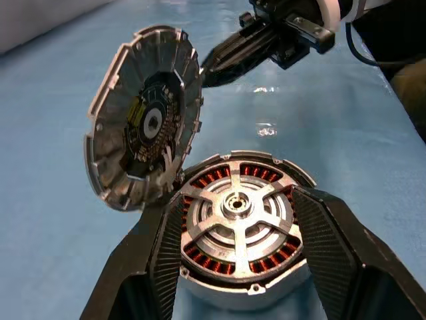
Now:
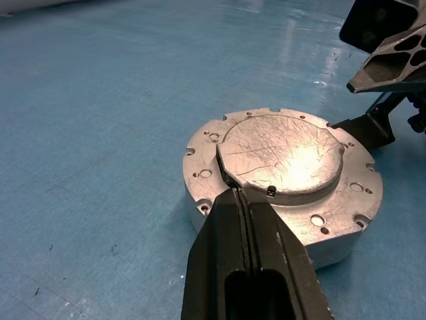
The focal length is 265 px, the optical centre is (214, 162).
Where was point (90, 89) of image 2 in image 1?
[49, 158]
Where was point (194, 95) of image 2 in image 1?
hidden
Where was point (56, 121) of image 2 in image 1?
[25, 204]
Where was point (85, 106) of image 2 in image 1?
[49, 179]
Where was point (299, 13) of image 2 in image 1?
[228, 13]
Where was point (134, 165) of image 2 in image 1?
[114, 230]
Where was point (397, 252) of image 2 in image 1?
hidden
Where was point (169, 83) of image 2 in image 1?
hidden
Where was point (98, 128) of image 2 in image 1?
[69, 200]
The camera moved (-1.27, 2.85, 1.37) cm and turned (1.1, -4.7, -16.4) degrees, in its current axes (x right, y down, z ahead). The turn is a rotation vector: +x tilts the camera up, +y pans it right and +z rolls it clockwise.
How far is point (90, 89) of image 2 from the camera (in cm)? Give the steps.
In image 1: (49, 158)
Lens distortion: small
Corrected for the turn = (49, 158) rotated by (-1.1, 4.7, 16.4) degrees = (84, 122)
Disparity in y = 122 − 89 = 33 px
Pixels from centre = 122 − 162 = -40 px
Depth = (focal length × move down − pixels from centre × move ahead) ÷ disparity = (265 × 2.85 − (-40) × 1.37) ÷ 33 = (755.25 − (-54.8)) ÷ 33 = 810.05 ÷ 33 = 24.5 cm
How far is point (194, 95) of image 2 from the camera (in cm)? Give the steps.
In image 1: hidden, so can't triangulate
Estimated depth ≈ 24.6 cm
